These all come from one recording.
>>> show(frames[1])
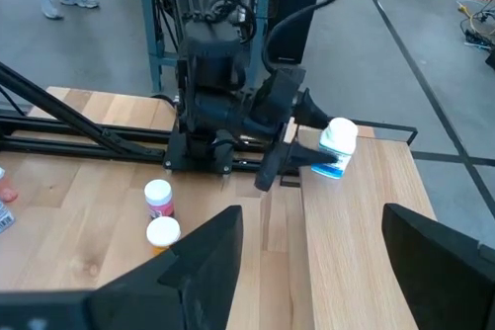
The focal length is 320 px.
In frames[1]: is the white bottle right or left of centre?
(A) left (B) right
(B)

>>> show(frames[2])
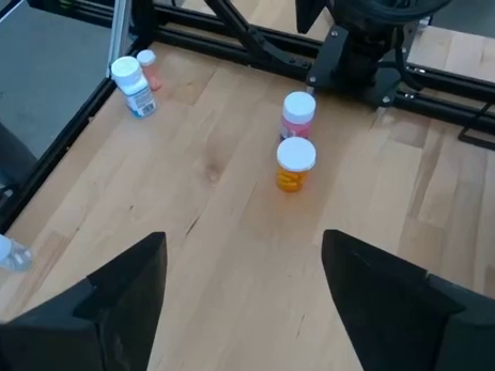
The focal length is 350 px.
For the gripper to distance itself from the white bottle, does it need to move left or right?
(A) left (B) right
(B)

